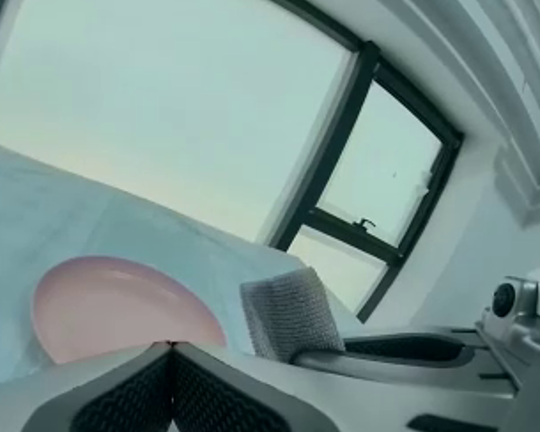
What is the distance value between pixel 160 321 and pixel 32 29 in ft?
4.236

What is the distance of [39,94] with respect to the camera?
777mm

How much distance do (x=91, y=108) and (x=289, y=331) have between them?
116.7 centimetres

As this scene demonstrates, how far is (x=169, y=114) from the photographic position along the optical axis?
103.0 cm

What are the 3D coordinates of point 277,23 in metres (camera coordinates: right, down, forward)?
(0.085, -0.862, 1.093)

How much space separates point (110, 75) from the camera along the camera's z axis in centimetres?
88.2

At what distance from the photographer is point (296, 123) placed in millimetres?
1270

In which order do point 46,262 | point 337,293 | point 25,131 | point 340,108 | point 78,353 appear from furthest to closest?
1. point 337,293
2. point 340,108
3. point 25,131
4. point 46,262
5. point 78,353

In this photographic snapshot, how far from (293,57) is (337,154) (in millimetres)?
495

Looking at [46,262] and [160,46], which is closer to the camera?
[46,262]

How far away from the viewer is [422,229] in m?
1.724

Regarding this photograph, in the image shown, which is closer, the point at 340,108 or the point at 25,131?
the point at 25,131

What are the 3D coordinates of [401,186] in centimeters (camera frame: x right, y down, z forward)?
(78.6, -16.6, 163.6)

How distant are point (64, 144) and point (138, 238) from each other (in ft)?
2.523

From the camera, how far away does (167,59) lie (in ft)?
3.143

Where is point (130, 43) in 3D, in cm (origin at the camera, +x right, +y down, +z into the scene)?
(-52.7, -73.1, 87.6)

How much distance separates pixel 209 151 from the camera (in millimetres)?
1150

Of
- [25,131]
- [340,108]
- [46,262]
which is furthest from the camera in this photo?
[340,108]

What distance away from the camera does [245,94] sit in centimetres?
113.4

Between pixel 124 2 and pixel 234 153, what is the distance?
825 mm

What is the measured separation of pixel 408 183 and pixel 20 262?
6.041 feet

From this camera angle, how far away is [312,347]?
0.457ft
